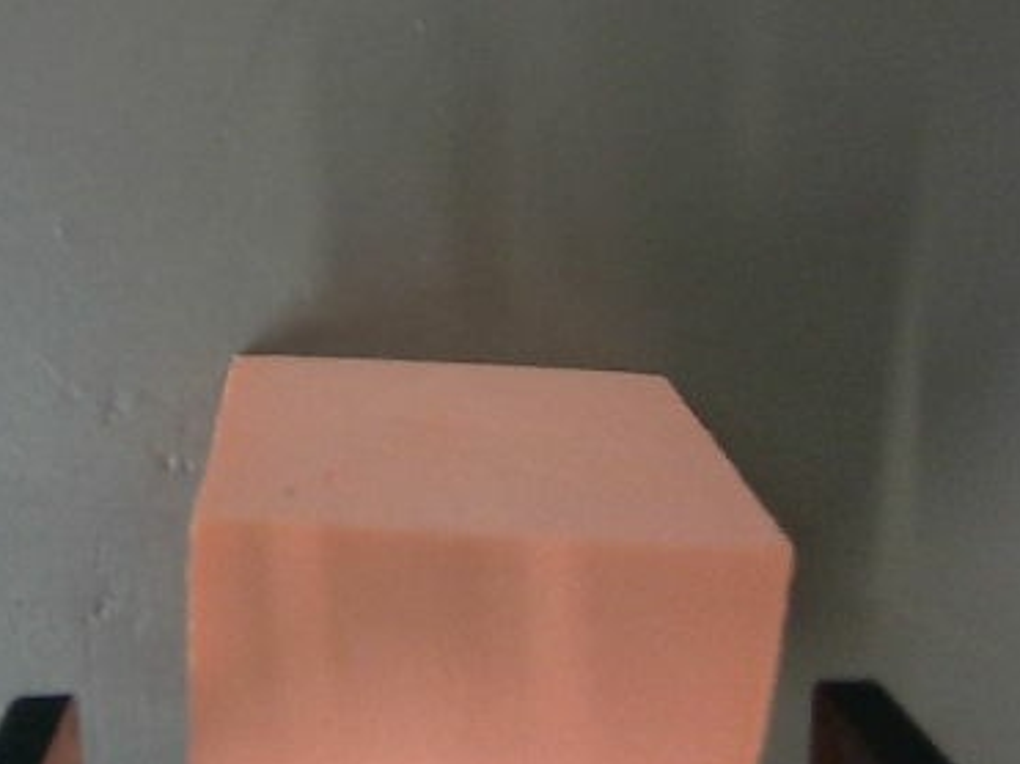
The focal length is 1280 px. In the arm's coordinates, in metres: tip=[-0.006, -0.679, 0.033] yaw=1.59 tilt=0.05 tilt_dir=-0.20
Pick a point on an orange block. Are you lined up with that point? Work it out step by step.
Orange block: at (488, 589)
Going straight down, the gripper lands at: (438, 724)
Error right in the picture ≈ 0.004 m
Error up in the picture ≈ 0.030 m
Picture right, in the arm's axes = (cos(yaw), sin(yaw)) = (cos(1.59), sin(1.59)) = (-0.019, 1.000)
Picture up, in the arm's axes = (-sin(yaw), cos(yaw)) = (-1.000, -0.019)
Move = error right × picture right + error up × picture up = 0.004 × (-0.019, 1.000) + 0.030 × (-1.000, -0.019) = (-0.030, 0.003) m
Goal = tip + move = (-0.006, -0.679) + (-0.030, 0.003) = (-0.036, -0.676) m
Distance to move = √((-0.030)² + 0.003²) = 0.030 m
Lined up (within 0.02 m)? 0.030 ≥ 0.02, so no
